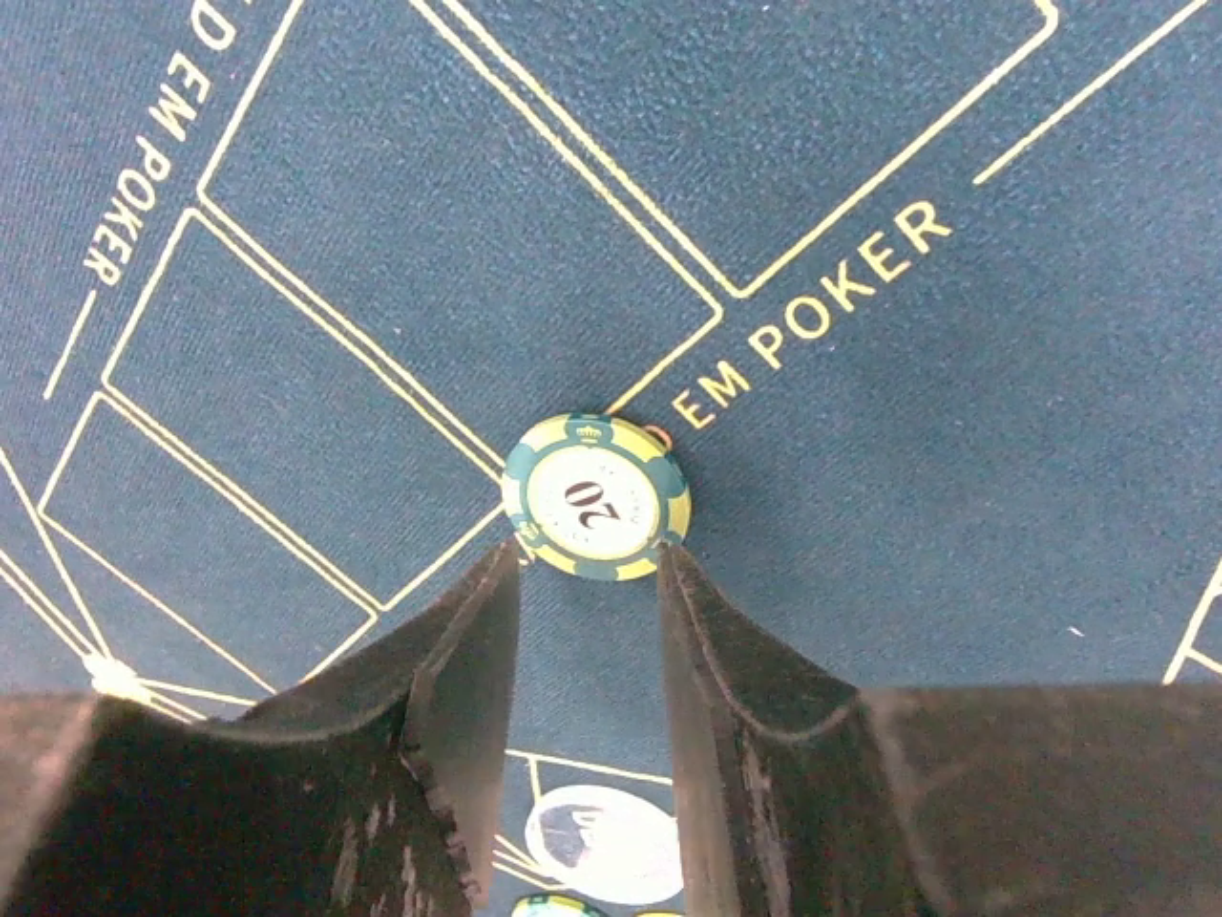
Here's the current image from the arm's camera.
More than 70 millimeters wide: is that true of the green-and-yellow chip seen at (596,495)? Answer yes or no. no
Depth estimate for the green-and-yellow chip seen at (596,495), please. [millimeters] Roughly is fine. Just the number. 154
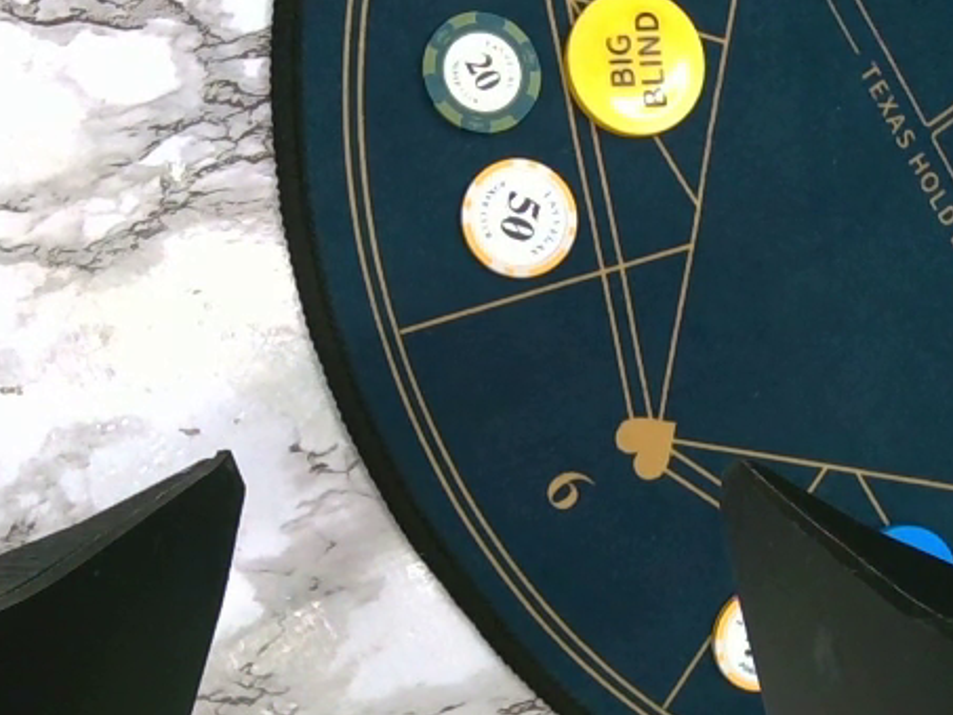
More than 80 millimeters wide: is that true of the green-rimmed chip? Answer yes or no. no
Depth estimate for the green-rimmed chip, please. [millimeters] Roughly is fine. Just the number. 276
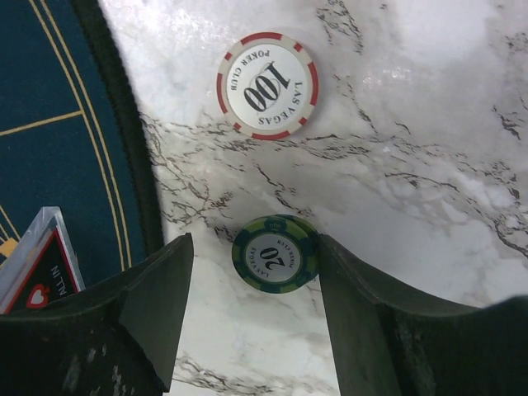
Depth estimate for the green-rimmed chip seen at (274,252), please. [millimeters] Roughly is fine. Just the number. 151
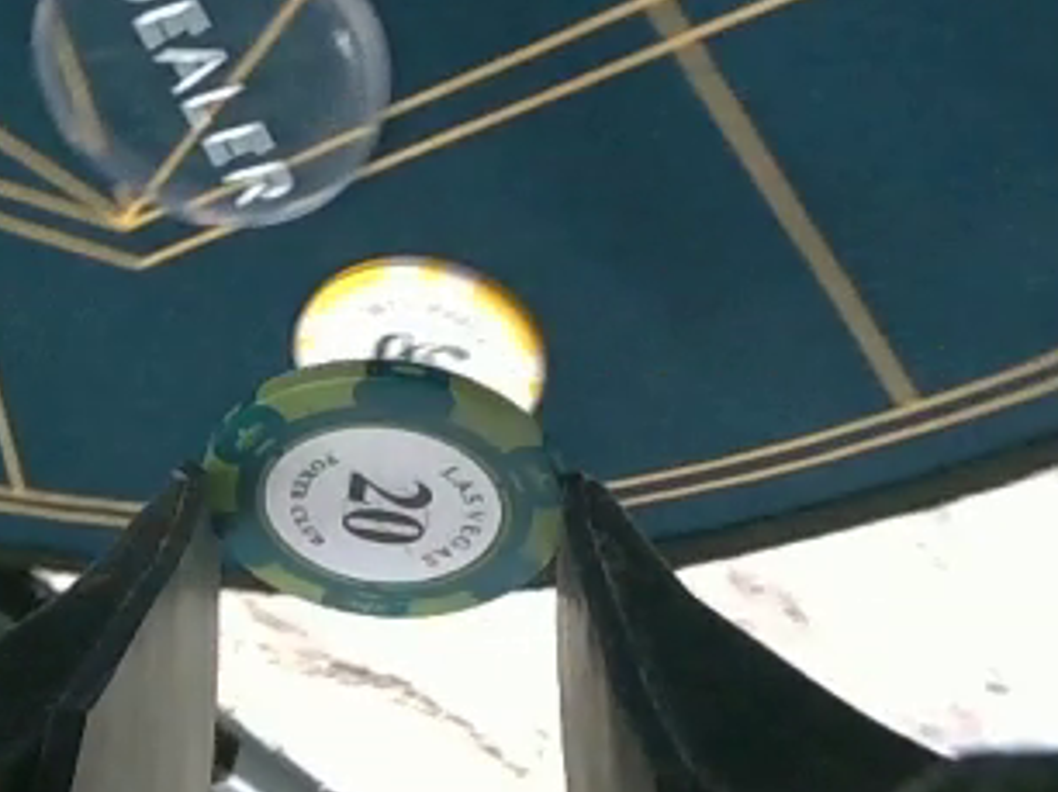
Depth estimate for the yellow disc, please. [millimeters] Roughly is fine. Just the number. 217
